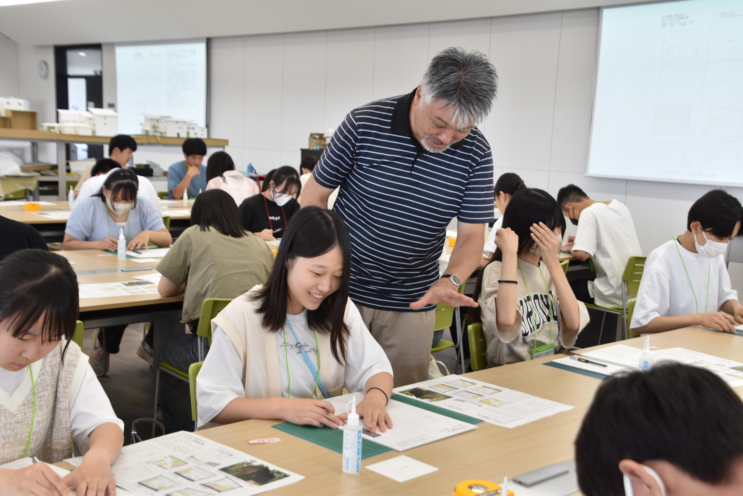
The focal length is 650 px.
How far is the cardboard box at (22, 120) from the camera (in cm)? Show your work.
Edge pixels: (5, 114), (36, 116)
Real span: about 34.7 cm
Apparent span = sqrt((36 - 5)^2 + (116 - 114)^2) = 31 px
Distance from the camera = focal length * real span / apparent span = 650 * 34.7 / 31 = 727.6 cm
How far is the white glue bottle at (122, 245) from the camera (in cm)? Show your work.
Edge pixels: (122, 227), (122, 259)
Real span: about 18.8 cm
Apparent span = 259 - 227 = 32 px
Distance from the camera = focal length * real span / apparent span = 650 * 18.8 / 32 = 381.9 cm
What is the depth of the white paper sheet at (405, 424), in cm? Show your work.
Edge pixels: (328, 399), (475, 427)
Real span: about 36.1 cm
Apparent span = sqrt((475 - 328)^2 + (427 - 399)^2) = 150 px
Distance from the camera = focal length * real span / apparent span = 650 * 36.1 / 150 = 156.4 cm
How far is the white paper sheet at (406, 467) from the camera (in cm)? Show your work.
Edge pixels: (365, 467), (438, 469)
Real span: about 14.9 cm
Apparent span = sqrt((438 - 365)^2 + (469 - 467)^2) = 73 px
Distance from the camera = focal length * real span / apparent span = 650 * 14.9 / 73 = 132.7 cm
